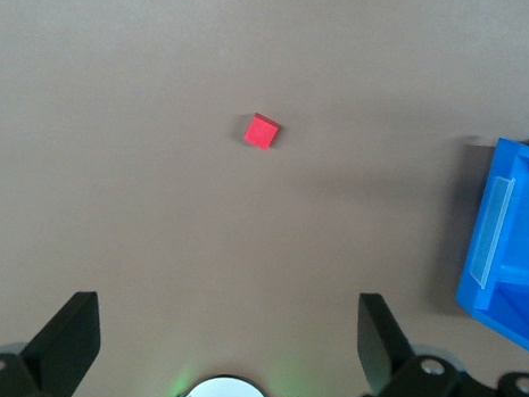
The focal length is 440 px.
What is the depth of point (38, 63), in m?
0.626
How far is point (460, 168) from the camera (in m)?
0.634
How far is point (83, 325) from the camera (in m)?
0.138
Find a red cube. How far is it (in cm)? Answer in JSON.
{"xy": [261, 131], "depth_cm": 61.4}
